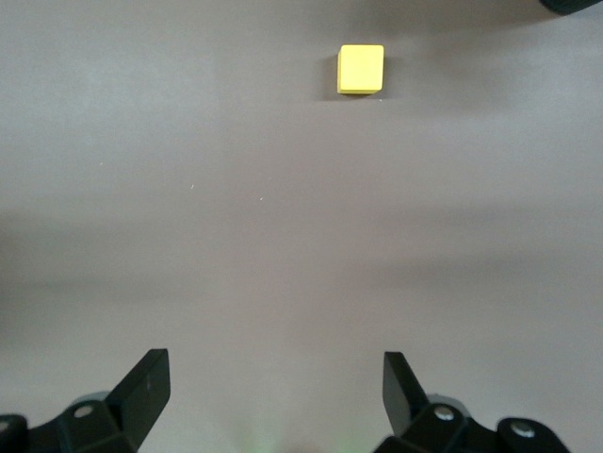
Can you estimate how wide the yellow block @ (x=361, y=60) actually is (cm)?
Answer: 5.2 cm
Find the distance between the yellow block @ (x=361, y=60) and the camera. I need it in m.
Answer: 0.422 m.
